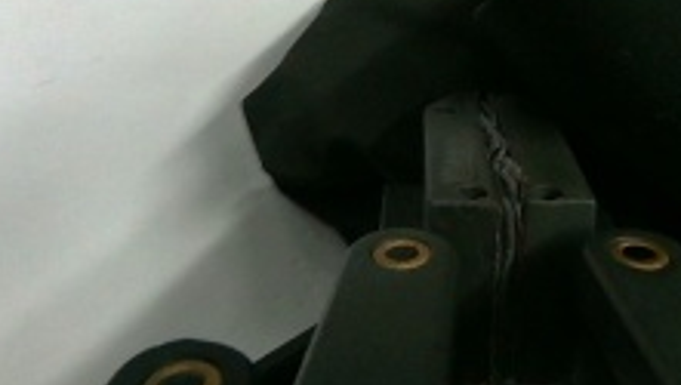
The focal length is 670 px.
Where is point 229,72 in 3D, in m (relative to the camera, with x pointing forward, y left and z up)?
(0.143, 0.023, 0.025)

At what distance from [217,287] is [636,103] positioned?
0.257 ft

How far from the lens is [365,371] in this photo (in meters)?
0.059

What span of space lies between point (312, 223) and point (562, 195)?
5.3 centimetres

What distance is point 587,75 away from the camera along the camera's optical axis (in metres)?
0.090

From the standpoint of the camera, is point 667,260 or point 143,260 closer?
point 667,260

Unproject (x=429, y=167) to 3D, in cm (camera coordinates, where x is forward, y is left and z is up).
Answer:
(8.6, -1.2, 0.3)

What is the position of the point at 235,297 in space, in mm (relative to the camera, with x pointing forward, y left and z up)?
(125, 18, -18)

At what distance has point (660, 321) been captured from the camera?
0.062 m

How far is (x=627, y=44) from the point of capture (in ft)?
0.282

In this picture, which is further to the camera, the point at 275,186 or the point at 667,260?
the point at 275,186

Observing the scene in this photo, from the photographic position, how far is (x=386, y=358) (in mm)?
60

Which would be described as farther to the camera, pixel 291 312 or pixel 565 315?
pixel 291 312

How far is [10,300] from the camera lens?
0.391 feet

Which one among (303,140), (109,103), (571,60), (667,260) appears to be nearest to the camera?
(667,260)

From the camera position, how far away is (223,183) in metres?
0.133

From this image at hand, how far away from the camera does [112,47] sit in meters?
0.140

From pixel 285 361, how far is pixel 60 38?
0.320 ft

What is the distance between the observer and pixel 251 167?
0.434ft

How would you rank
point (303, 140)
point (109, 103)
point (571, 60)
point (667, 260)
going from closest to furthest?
point (667, 260) < point (571, 60) < point (303, 140) < point (109, 103)

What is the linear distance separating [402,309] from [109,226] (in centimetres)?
7.7
